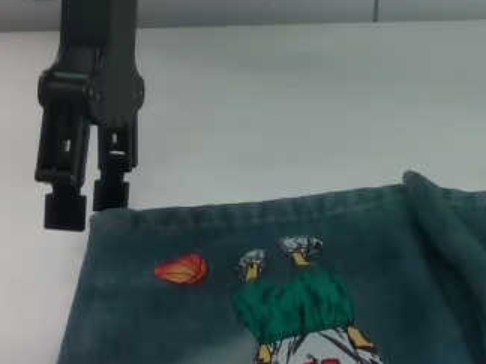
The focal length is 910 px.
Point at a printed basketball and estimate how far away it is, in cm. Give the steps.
Position in the image: (182, 265)
Edges: (155, 268), (207, 268)
Apparent span = 207 − 155 = 52 px
True span ≈ 2.7 cm
Depth = focal length × true span ÷ apparent span = 910 × 2.7 ÷ 52 = 47.2 cm
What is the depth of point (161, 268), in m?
0.472
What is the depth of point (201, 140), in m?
0.614
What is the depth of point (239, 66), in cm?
74.0
